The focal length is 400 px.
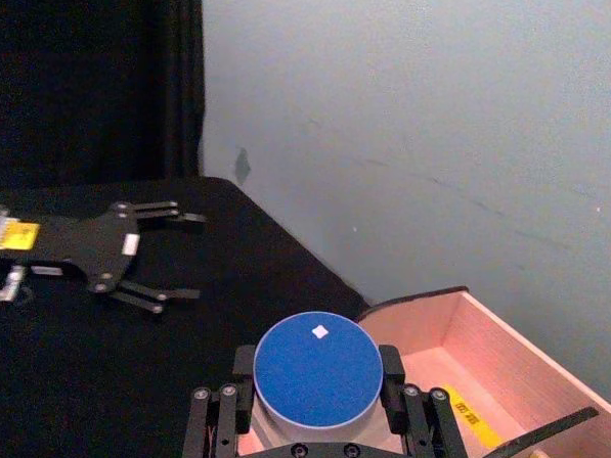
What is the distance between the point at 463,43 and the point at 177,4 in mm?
662

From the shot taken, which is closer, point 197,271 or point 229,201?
point 197,271

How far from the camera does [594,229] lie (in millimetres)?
289

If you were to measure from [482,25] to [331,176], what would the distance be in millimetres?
259

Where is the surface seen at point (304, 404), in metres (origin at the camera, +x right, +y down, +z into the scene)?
(0.000, 0.059, 0.134)

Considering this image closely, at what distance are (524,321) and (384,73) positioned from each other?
282 millimetres

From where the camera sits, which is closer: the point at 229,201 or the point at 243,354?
the point at 243,354

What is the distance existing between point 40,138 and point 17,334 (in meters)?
0.510

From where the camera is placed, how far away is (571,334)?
0.313 metres

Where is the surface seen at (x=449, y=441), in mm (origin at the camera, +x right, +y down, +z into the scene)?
(42, 62, 117)

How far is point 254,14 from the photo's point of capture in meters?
0.650

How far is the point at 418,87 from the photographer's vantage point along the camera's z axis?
39.9cm

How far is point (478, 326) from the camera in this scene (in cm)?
29.2

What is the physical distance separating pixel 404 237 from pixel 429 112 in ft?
0.442

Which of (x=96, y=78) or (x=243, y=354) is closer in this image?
(x=243, y=354)

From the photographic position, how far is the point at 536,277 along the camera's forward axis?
0.329 metres

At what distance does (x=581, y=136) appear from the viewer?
0.937ft

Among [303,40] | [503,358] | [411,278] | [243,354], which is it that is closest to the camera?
[243,354]

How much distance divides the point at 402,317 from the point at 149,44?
77.9 cm

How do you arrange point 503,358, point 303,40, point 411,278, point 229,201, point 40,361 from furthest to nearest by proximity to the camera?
point 229,201 → point 303,40 → point 411,278 → point 40,361 → point 503,358

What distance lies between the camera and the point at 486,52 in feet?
1.095

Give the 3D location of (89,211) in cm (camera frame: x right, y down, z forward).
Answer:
(-35.1, -2.9, 64.5)

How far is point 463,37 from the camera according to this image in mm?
349
